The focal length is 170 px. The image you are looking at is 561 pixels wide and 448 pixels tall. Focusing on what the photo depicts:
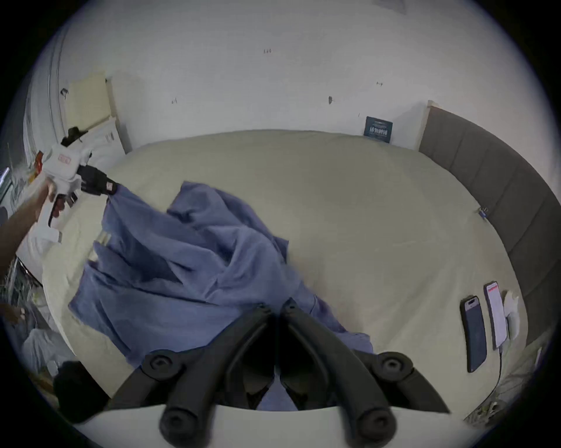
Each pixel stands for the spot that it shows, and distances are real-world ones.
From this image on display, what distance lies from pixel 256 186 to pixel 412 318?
0.409 metres

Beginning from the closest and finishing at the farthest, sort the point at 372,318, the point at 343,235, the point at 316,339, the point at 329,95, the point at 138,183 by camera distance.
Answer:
the point at 316,339 → the point at 372,318 → the point at 343,235 → the point at 138,183 → the point at 329,95

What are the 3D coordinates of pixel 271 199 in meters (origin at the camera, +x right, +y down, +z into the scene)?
(-0.019, -0.053, 0.353)

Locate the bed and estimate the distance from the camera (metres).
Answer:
(365, 212), 0.319 metres

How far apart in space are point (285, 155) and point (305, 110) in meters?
0.489

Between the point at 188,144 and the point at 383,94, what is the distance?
111.4cm

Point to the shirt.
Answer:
[170,266]

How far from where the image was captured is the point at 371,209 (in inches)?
12.81

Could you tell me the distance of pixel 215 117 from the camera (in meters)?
0.838

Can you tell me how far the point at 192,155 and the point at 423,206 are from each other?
81.2 centimetres

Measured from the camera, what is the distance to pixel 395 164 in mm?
504

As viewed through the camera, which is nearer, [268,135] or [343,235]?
[343,235]

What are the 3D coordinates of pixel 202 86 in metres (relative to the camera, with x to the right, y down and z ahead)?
(-0.472, -0.828, 0.695)

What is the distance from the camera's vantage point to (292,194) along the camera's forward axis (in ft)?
1.193

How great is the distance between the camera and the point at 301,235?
0.283 meters

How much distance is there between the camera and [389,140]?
2.606 feet

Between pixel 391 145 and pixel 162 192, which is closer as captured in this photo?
pixel 162 192

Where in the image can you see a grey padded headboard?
[500, 196]

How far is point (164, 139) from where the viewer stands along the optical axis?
3.109 feet

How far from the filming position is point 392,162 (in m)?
0.513
